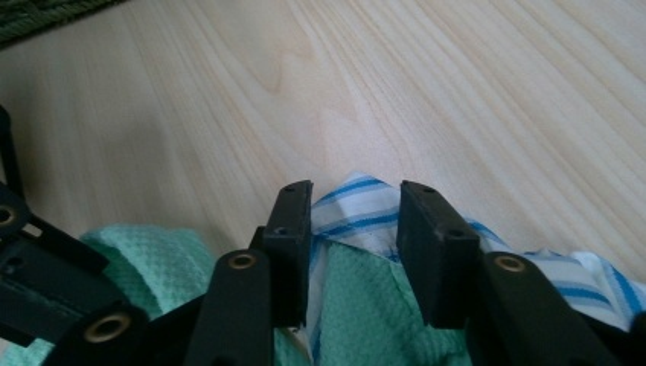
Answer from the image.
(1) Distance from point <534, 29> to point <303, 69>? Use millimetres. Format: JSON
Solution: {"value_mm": 105}
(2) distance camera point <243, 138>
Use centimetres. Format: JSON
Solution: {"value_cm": 14}
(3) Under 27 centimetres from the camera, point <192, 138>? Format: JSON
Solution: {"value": true}
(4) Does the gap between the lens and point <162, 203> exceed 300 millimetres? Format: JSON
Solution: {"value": false}
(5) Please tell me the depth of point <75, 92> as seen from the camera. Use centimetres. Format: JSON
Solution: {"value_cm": 16}
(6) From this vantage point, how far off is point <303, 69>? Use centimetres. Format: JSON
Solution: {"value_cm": 15}
